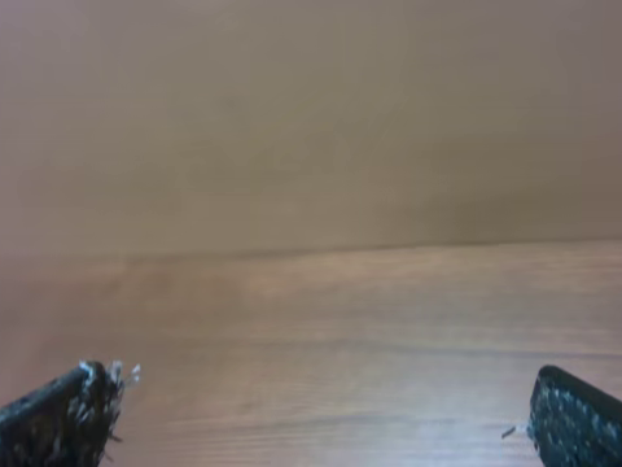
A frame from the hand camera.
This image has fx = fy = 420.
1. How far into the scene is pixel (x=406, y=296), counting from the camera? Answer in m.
Somewhere near 0.618 metres.
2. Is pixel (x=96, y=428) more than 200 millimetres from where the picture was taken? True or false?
False
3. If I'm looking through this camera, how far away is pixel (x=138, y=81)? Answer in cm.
Pixel (x=138, y=81) sits about 50.9 centimetres away.
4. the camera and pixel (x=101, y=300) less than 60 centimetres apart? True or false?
False
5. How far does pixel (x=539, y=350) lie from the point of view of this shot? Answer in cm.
About 51.6 centimetres from the camera.
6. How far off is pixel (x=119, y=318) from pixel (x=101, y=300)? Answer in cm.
About 7.2 centimetres.
